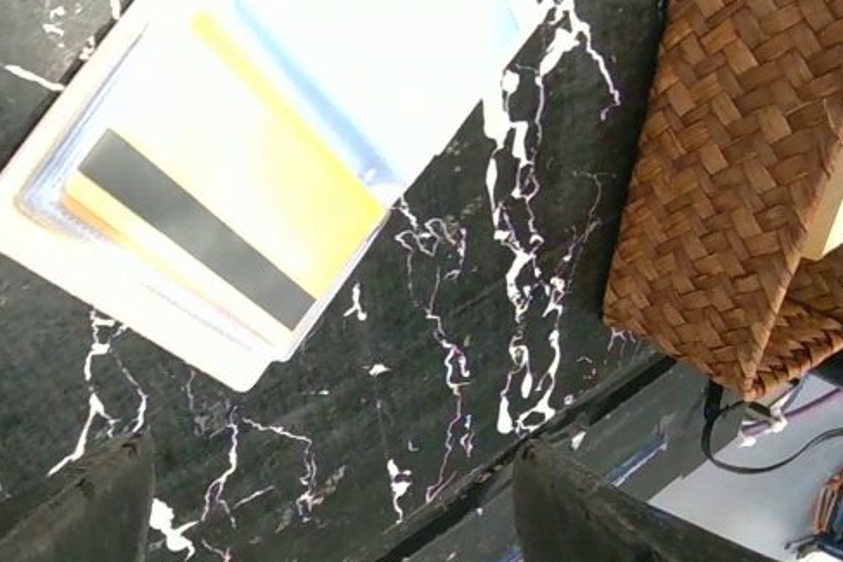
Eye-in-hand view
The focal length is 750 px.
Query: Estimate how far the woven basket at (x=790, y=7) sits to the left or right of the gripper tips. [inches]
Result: Probably 5.9 in to the right.
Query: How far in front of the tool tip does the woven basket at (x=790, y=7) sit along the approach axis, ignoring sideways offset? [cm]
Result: Close to 16.5 cm.
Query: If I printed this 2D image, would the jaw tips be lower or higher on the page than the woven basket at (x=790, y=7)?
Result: In the 2D image, the jaw tips appear lower than the woven basket at (x=790, y=7).
